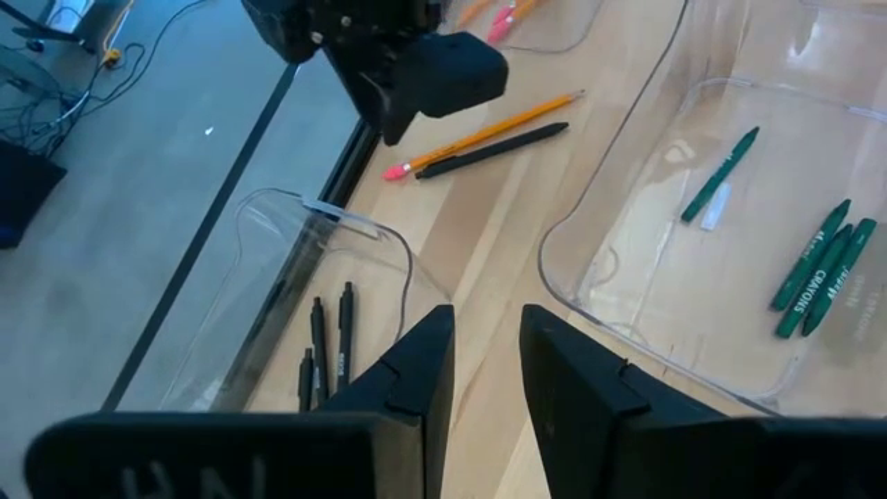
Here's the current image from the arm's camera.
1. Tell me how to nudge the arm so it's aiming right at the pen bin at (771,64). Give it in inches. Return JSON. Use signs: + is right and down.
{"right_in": 9.7, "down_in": -3.1}
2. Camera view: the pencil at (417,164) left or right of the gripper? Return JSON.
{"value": "left"}
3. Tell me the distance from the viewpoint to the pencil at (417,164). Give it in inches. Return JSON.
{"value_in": 17.2}
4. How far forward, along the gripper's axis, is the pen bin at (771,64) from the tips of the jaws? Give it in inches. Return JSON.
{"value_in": 11.4}
